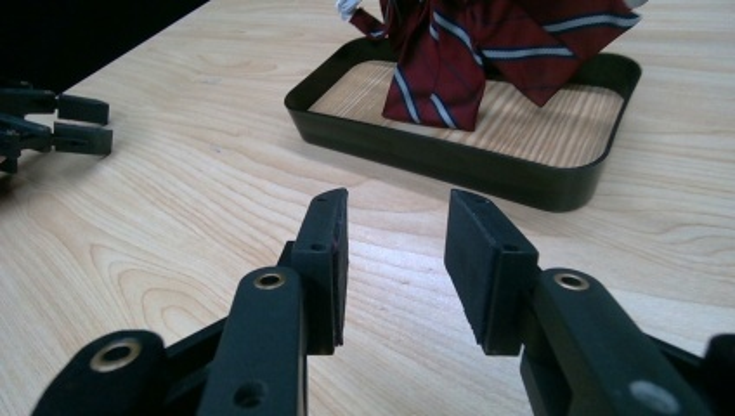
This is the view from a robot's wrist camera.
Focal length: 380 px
The spot at (x=503, y=342) is how far from the camera (millimetres)? 80 millimeters
Any tray in view? Yes or no? yes
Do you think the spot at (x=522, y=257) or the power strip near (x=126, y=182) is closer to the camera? The camera can't see the power strip from here.
